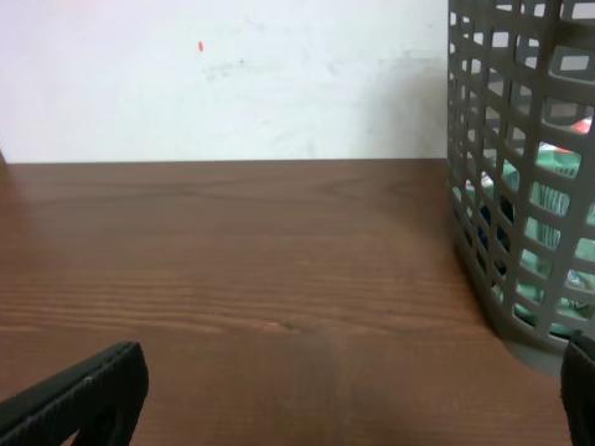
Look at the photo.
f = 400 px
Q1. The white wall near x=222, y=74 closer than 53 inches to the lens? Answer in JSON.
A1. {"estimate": true}

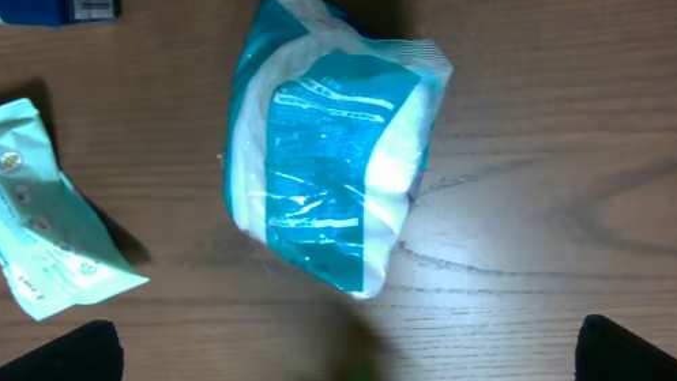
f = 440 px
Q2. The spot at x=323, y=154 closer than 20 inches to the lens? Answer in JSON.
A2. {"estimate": true}

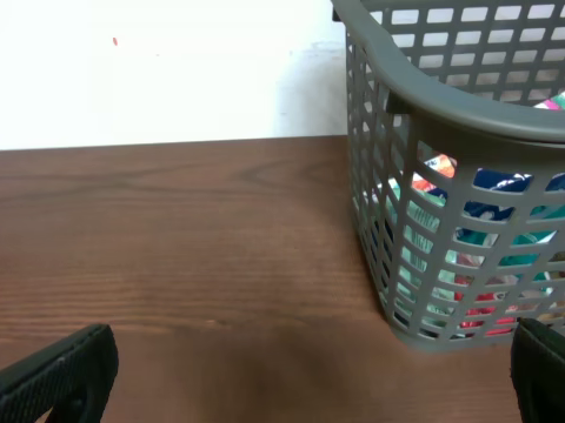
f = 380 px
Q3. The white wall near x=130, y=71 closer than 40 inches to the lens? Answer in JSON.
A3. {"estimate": true}

